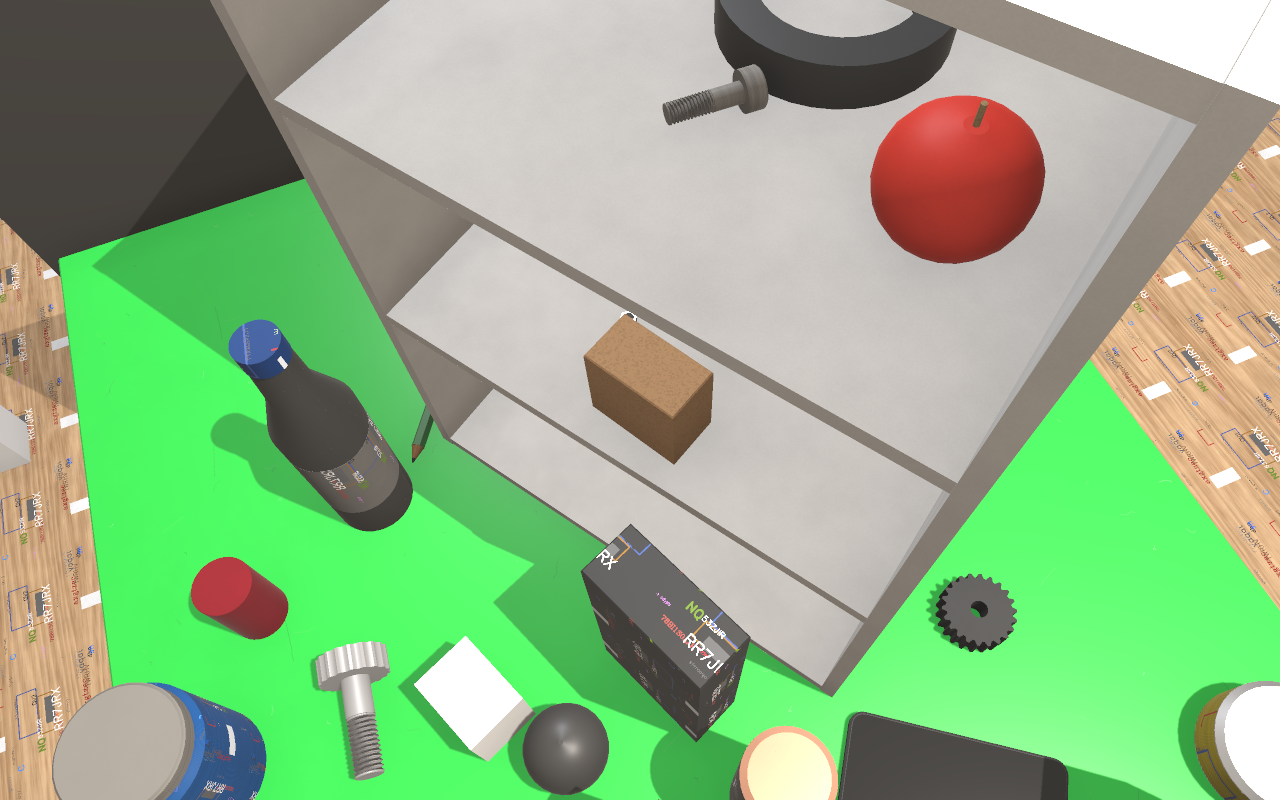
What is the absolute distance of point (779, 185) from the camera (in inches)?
15.15

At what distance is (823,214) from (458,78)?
0.180 m

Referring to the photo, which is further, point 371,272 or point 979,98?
point 371,272

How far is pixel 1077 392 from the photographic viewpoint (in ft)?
2.439

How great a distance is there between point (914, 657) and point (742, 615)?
0.124 m

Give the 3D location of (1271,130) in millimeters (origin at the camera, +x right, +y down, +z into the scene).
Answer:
(1337, -570, 1948)

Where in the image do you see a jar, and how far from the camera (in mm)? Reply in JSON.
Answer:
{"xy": [157, 748], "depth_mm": 531}

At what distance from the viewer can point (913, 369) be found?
0.341m

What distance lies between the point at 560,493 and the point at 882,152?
433 mm

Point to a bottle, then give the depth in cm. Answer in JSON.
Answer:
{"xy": [323, 431], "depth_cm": 58.3}

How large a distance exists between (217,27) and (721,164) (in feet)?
1.764

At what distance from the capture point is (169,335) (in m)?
0.808

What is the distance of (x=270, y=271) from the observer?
0.836 meters

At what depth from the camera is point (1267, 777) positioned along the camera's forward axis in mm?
573

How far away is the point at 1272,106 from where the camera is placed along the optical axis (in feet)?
0.521

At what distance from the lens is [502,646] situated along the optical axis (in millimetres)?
667

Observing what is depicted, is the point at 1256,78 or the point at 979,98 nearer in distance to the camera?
the point at 1256,78

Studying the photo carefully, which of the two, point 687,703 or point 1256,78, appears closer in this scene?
point 1256,78

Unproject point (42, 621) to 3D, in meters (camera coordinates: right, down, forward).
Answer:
(-1.012, 0.375, 1.559)
